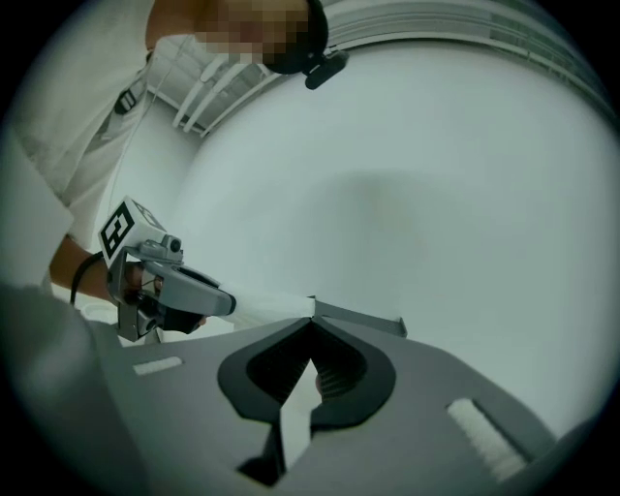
Q: how much deeper in the frame is pixel (225, 205) than the toilet paper roll seen at (275, 308)
A: about 16.9in
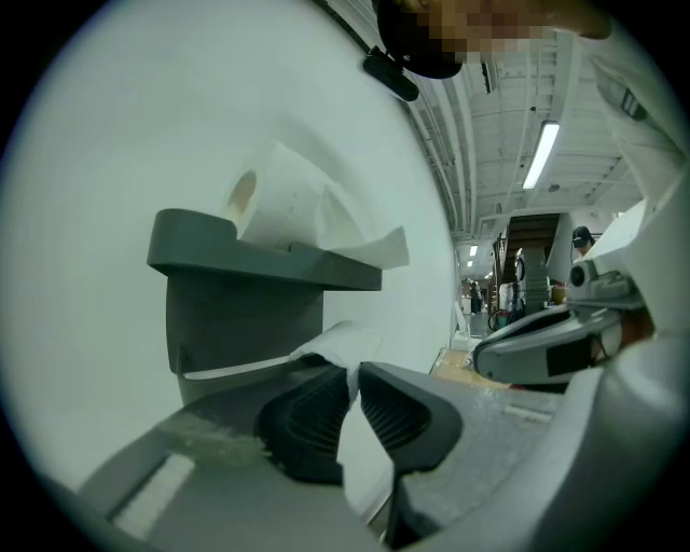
Q: how much deeper in the frame is pixel (307, 150) than the dark wall holder seen at (243, 307)
A: about 2.7in
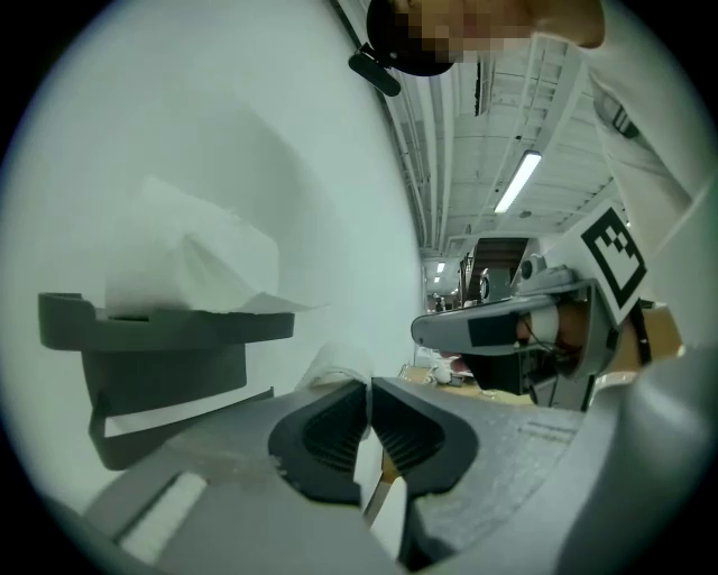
Q: how much deeper in the frame is pixel (380, 189) than pixel (286, 371)
A: about 22.1in
